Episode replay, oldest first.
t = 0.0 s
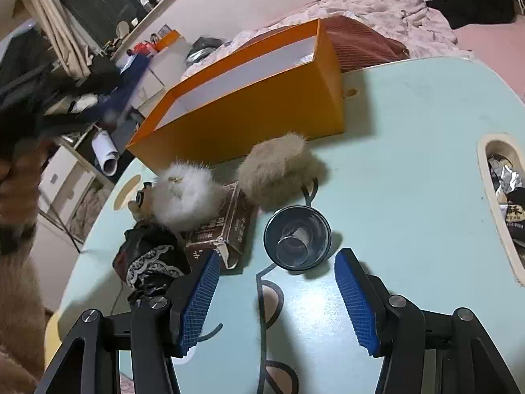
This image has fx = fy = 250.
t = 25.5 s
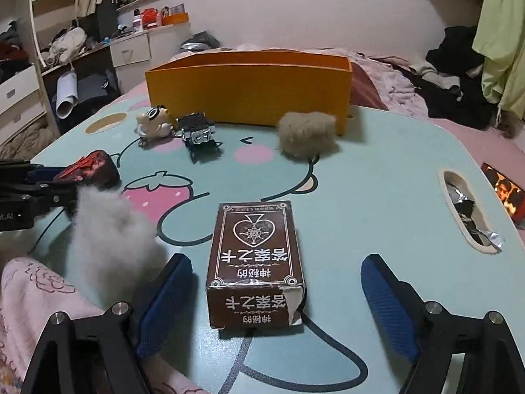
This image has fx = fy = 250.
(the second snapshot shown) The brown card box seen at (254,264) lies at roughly 9.5 cm from the camera.
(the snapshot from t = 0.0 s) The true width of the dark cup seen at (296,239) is 3.5 cm.
